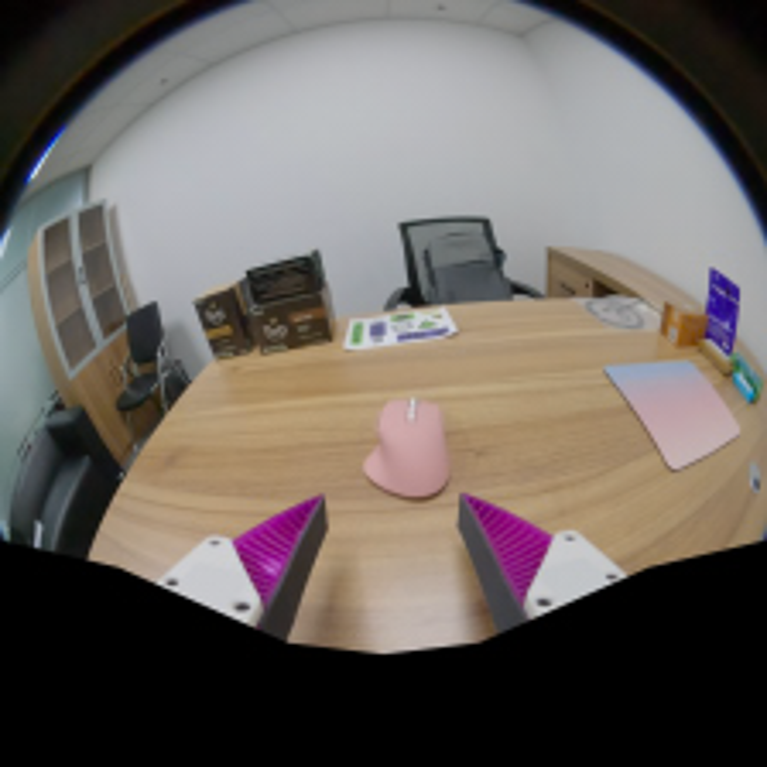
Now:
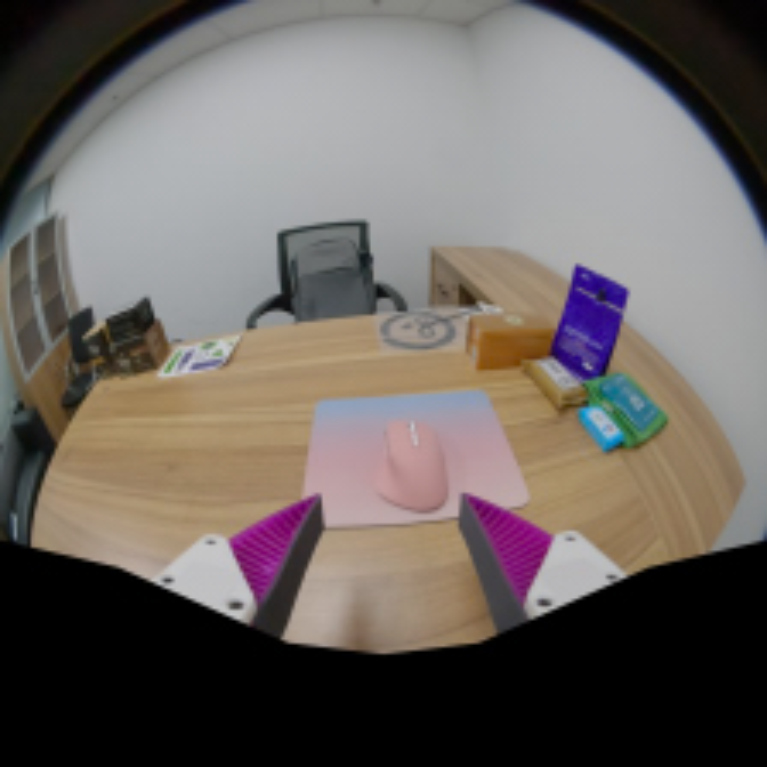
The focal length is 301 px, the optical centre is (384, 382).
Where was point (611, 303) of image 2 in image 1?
[732, 297]
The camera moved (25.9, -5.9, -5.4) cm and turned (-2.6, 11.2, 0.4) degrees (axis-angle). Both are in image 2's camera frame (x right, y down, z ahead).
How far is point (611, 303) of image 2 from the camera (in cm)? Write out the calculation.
Match in image 1: (732, 297)
Lens distortion: too large to triangulate
Depth ≈ 39.3 cm
